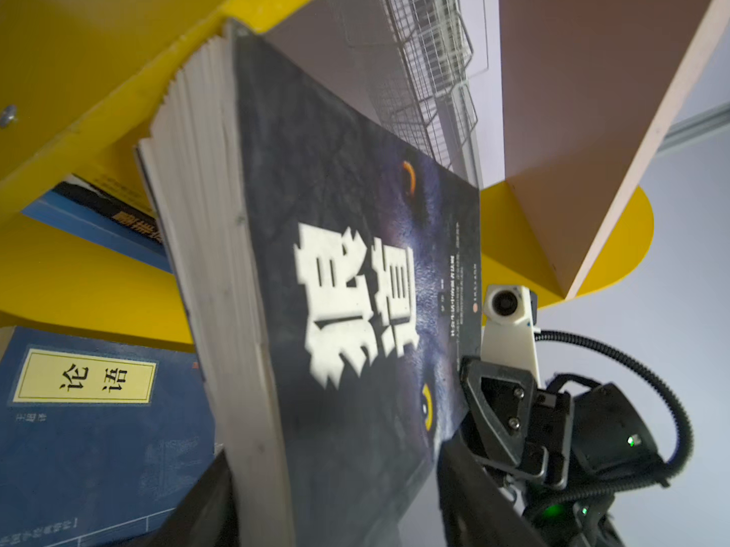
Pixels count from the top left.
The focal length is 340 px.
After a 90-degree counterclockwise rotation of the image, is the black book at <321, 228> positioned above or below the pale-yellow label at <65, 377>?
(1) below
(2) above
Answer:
2
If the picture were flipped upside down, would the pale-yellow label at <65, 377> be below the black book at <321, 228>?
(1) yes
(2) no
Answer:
2
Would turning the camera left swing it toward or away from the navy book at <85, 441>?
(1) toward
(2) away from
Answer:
1
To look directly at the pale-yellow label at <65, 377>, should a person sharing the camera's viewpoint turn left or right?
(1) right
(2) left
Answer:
2
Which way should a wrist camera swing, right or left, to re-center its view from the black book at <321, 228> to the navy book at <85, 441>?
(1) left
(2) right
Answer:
1
